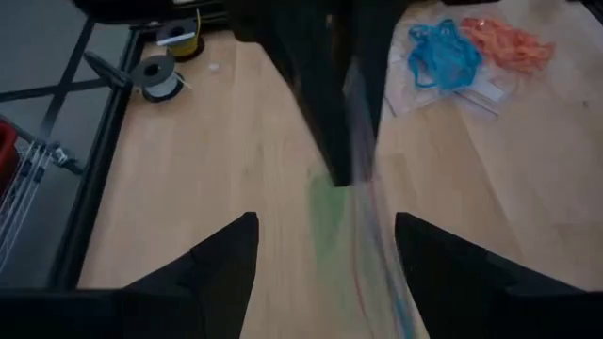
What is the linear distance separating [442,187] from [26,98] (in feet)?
6.909

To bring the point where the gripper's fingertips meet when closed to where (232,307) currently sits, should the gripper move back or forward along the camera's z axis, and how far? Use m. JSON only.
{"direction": "back", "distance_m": 0.033}

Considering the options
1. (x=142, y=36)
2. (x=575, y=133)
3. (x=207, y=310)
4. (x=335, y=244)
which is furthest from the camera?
(x=142, y=36)

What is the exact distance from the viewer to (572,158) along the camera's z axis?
34.5 centimetres

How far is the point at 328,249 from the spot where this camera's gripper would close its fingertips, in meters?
0.226

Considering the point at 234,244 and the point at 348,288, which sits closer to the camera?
the point at 234,244

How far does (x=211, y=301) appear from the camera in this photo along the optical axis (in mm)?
63

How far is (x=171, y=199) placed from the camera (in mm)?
378

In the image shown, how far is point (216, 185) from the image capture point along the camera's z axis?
38.0 centimetres

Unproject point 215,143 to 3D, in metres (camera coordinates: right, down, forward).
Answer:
(-0.119, -0.039, 0.413)

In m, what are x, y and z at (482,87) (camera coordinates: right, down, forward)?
(0.235, -0.111, 0.396)

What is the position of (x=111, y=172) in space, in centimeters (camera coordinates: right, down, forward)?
(-25.8, 0.1, 40.8)

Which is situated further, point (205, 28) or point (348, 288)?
point (205, 28)

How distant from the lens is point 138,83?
17.37 inches

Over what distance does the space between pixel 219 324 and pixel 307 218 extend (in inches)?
10.96

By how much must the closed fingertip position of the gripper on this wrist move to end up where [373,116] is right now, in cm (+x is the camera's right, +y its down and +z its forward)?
(1.1, -3.6, -1.6)

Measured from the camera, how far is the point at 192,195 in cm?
37.6

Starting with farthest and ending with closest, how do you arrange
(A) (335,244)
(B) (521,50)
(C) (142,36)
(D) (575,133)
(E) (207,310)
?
(C) (142,36) > (B) (521,50) > (D) (575,133) > (A) (335,244) > (E) (207,310)

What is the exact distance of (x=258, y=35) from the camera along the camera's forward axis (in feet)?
0.355

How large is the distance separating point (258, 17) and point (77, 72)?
80.65 inches

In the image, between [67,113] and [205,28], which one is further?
[67,113]

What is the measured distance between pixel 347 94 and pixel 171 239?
324 mm

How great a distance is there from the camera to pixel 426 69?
16.66 inches

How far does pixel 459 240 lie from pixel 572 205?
0.338 metres

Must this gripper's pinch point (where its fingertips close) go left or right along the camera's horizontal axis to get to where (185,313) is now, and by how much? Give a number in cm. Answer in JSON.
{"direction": "left", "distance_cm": 3.1}

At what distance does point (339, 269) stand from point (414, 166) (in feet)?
0.496

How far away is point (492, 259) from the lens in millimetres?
70
